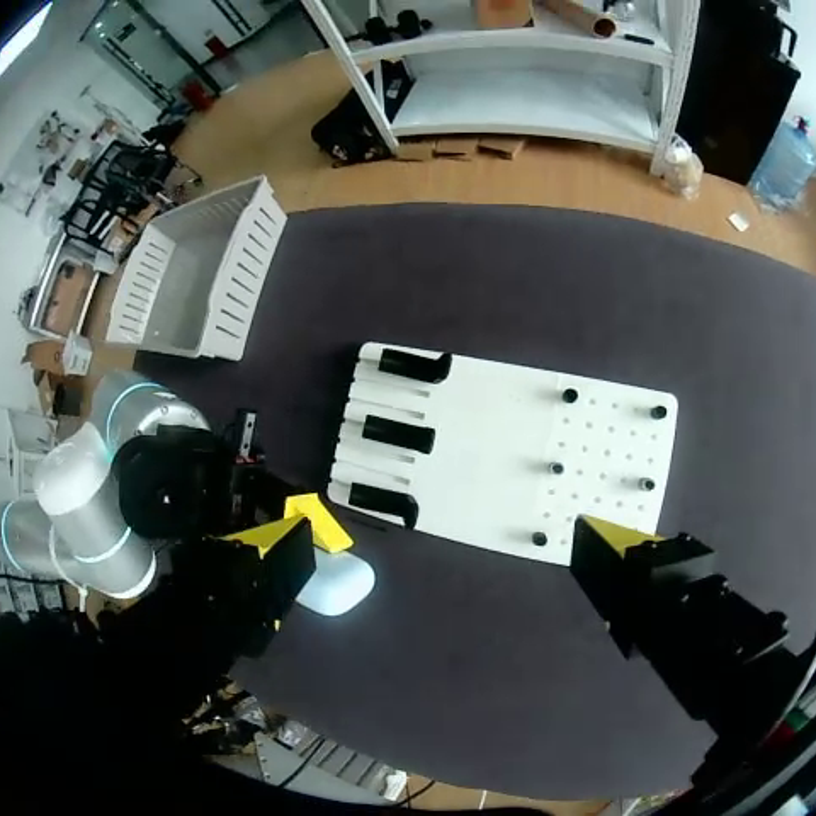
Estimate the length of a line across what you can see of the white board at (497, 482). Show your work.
Physical size ≈ 15.7 cm
Edges: (486, 547), (519, 366)
Size in pixels = √((519 - 486)² + (547 - 366)²) = 184 px
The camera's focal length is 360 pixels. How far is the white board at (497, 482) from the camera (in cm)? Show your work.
Distance = focal length · physical size / size in pixels = 360 · 15.7 / 184 = 30.7 cm
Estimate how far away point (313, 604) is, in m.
0.153
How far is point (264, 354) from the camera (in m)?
0.380
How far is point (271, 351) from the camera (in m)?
0.378
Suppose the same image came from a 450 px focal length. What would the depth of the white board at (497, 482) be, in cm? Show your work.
Distance = focal length · physical size / size in pixels = 450 · 15.7 / 184 = 38.4 cm
